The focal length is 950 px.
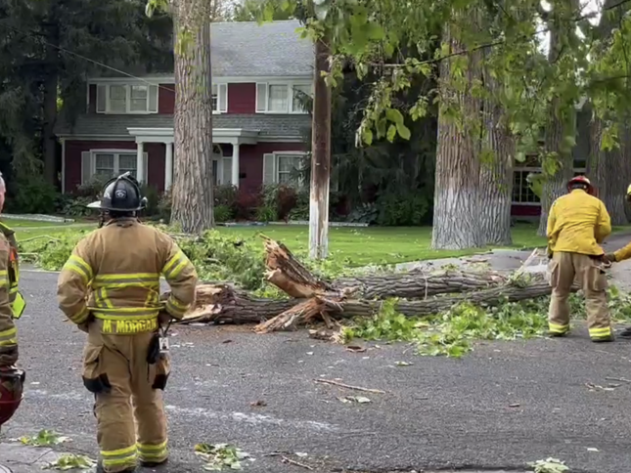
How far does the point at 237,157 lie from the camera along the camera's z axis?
38669 millimetres

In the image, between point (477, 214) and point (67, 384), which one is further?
point (477, 214)

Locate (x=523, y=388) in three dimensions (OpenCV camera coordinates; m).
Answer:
(1.76, 1.28, 8.09)

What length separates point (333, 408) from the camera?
7316 mm

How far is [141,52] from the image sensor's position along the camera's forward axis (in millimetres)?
40257

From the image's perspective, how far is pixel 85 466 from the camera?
18.8 ft

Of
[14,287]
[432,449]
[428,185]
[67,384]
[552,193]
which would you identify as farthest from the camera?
[428,185]

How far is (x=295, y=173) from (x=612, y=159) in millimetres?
11742

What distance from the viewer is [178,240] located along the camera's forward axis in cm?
1572

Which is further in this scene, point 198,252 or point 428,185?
point 428,185

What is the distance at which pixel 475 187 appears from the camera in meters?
22.2

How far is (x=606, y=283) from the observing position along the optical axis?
10.3 meters

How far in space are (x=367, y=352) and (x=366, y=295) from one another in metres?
1.82

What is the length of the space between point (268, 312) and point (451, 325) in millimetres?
2064

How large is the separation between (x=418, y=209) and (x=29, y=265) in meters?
19.8

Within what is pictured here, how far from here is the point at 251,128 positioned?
3953cm

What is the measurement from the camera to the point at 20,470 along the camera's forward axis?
5658 mm

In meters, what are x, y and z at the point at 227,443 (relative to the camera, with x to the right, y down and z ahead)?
(-0.59, 1.39, 6.37)

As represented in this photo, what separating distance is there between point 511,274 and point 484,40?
28.2 ft

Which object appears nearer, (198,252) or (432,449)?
(432,449)

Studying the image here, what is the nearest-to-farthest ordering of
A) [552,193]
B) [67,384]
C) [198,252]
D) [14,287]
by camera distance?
[14,287], [67,384], [198,252], [552,193]

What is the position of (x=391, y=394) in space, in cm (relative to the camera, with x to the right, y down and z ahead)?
(62, 129, 780)

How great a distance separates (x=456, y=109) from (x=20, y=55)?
36.1 m
